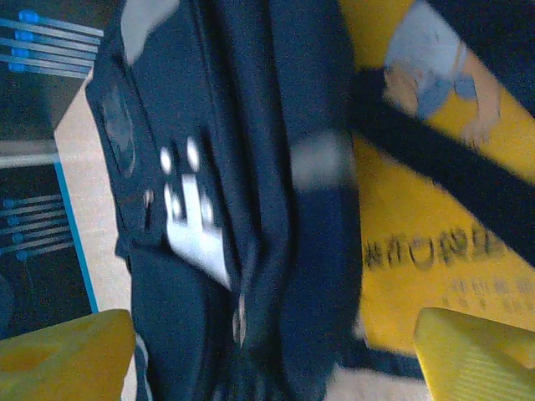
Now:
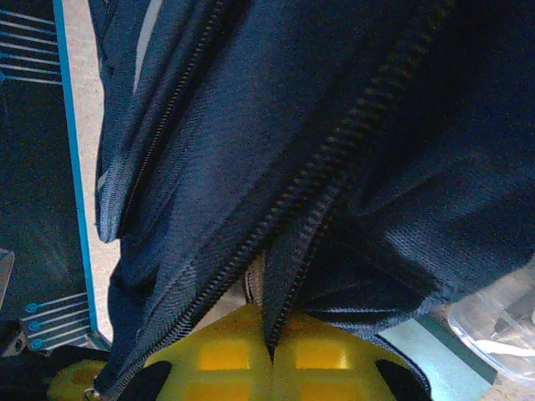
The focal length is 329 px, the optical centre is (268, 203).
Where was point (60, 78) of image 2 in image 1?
[71, 238]
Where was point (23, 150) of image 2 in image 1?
[49, 311]
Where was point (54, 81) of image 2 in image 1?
[67, 242]
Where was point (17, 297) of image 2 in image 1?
out of view
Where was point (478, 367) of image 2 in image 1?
out of view
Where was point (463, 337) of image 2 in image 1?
out of view
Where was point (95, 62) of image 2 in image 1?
[101, 239]
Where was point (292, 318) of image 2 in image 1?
on the gripper
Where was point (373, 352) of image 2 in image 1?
on the gripper
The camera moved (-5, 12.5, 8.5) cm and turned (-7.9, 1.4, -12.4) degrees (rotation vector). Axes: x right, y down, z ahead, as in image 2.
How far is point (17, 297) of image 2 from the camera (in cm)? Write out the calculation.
Same point in image 1: out of view, so can't triangulate
Estimated depth ≈ 61.0 cm
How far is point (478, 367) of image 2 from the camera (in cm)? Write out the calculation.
Same point in image 1: out of view, so can't triangulate
Estimated depth ≈ 15.4 cm
